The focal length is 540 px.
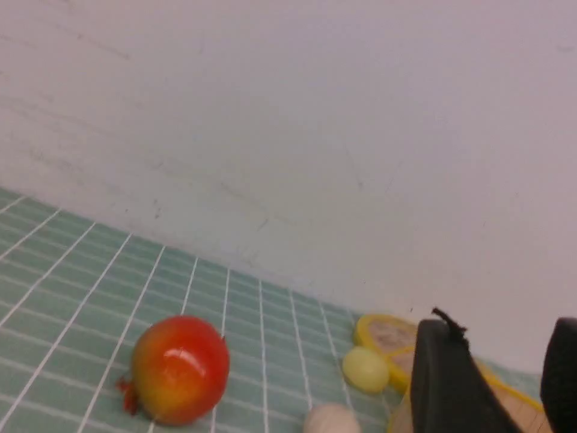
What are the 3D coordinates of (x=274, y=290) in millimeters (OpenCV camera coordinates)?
(-18, 97, 709)

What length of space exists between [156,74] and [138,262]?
21.2cm

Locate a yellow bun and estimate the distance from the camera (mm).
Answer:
(364, 370), 553 mm

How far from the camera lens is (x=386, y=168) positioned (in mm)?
665

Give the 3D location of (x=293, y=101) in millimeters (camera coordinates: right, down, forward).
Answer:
(6, -132, 623)

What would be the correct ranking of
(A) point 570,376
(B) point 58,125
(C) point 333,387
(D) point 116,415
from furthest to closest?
(B) point 58,125
(C) point 333,387
(D) point 116,415
(A) point 570,376

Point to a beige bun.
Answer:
(332,418)

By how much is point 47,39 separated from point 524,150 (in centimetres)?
56.4

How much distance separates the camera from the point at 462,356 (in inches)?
3.83

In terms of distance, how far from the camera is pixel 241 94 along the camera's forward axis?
61.6cm

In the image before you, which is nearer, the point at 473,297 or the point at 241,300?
the point at 241,300

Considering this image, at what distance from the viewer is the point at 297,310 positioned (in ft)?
2.245

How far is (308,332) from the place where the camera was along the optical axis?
640mm

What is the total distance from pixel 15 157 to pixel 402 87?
0.449m

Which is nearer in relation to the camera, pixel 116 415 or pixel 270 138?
pixel 116 415

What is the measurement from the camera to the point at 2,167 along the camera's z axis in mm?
625

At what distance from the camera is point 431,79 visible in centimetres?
63.0

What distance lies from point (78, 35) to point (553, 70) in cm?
53.7

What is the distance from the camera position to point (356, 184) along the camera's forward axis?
66.9 centimetres
